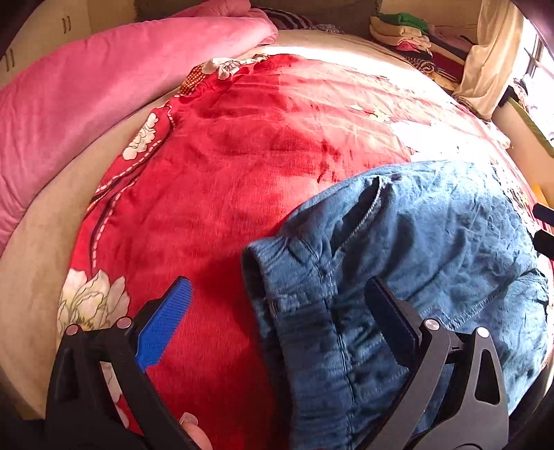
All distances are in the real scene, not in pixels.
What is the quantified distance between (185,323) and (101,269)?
10.2 cm

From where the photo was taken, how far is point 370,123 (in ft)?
0.802

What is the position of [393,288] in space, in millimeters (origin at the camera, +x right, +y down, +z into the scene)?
(77, 44, 120)

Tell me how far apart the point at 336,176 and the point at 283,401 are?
0.183 m

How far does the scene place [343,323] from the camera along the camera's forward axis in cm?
11.0

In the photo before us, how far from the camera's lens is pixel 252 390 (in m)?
0.098

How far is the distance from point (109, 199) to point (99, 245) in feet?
0.148

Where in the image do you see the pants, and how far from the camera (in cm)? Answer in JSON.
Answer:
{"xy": [398, 262], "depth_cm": 12.9}

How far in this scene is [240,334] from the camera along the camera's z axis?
118mm

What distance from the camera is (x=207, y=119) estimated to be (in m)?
0.220

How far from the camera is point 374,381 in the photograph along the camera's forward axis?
87 millimetres

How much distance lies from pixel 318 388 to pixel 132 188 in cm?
21.0

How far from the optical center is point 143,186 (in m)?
0.165

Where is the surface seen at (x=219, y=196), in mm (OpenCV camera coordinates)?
(-46, -20, 169)

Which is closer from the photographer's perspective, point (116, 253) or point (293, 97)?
point (116, 253)

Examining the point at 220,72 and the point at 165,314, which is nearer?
the point at 165,314

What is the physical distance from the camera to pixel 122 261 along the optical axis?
0.142 metres

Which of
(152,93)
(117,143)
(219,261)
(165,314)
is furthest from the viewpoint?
(152,93)

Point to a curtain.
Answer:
(491, 58)
